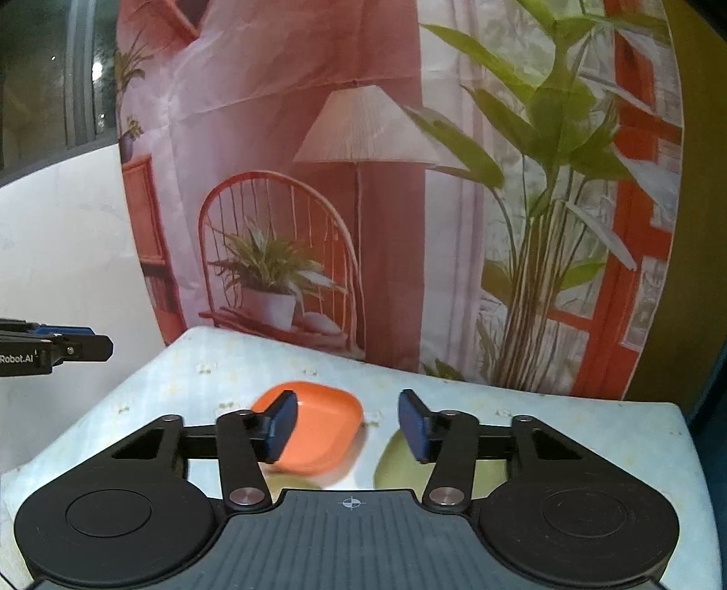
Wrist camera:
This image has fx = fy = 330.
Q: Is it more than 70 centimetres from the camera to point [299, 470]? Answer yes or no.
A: No
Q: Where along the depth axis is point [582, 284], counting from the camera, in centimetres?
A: The depth is 40.0 centimetres.
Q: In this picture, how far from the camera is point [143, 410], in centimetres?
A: About 45.4 centimetres.
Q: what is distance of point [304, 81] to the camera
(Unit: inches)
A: It's about 17.4 inches away.
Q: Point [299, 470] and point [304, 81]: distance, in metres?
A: Around 0.551 metres.
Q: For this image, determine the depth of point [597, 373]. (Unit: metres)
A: It's 0.433 metres away.
